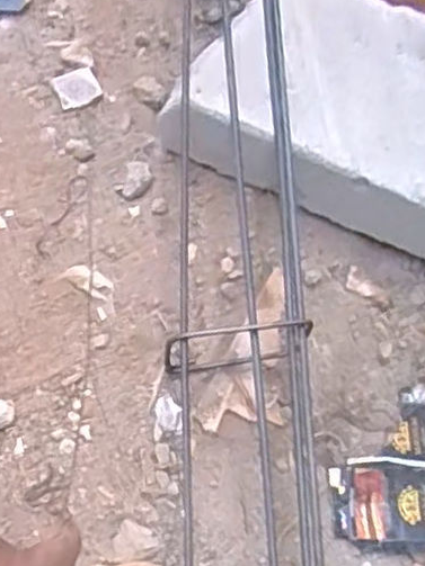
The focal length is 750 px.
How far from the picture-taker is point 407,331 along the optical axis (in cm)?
71.7

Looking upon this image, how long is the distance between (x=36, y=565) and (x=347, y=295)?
50.4cm

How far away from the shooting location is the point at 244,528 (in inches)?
23.81

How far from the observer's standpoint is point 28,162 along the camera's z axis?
2.404 feet

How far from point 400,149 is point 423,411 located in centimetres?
22.5

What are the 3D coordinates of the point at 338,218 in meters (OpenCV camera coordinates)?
(0.112, -0.054, 0.738)

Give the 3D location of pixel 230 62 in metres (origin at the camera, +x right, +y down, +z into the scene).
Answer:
(0.011, -0.187, 0.713)

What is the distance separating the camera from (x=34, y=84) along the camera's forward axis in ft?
2.53

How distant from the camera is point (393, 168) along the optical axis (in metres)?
0.69

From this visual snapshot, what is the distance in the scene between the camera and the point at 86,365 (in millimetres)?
648

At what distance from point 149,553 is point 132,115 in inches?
16.83

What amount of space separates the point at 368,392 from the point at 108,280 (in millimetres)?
252

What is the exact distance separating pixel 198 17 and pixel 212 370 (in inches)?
15.16

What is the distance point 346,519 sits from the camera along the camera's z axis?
619mm

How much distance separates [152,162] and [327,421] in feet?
0.98

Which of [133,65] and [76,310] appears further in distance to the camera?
[133,65]

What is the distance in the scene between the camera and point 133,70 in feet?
2.62

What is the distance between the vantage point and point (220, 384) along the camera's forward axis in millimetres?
655

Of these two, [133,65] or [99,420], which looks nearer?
[99,420]

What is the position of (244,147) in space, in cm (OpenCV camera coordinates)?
(2.4, -11.4, 70.5)
